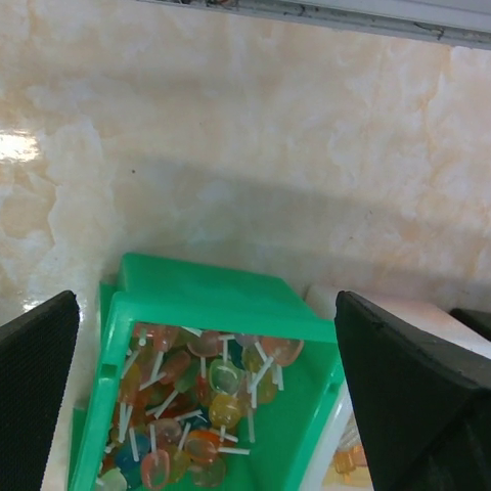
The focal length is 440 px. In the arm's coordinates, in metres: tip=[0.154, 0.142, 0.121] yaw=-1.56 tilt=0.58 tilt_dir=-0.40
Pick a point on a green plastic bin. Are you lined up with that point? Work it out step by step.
Green plastic bin: pixel (134, 301)
Where the gripper would land: (156, 216)
Error right in the image ≈ -0.021 m
Error up in the image ≈ -0.013 m
Image right, in the arm's axes = (cos(yaw), sin(yaw)) = (cos(-1.56), sin(-1.56)) = (0.011, -1.000)
Image up, in the arm's axes = (-sin(yaw), cos(yaw)) = (1.000, 0.011)
Move = error right × image right + error up × image up = -0.021 × (0.011, -1.000) + (-0.013) × (1.000, 0.011) = (-0.013, 0.021) m
New position = tip + move = (0.154, 0.142) + (-0.013, 0.021) = (0.141, 0.163) m
Length of the move = √((-0.013)² + 0.021²) = 0.025 m
Lined up (within 0.02 m)? 0.025 ≥ 0.02, so no
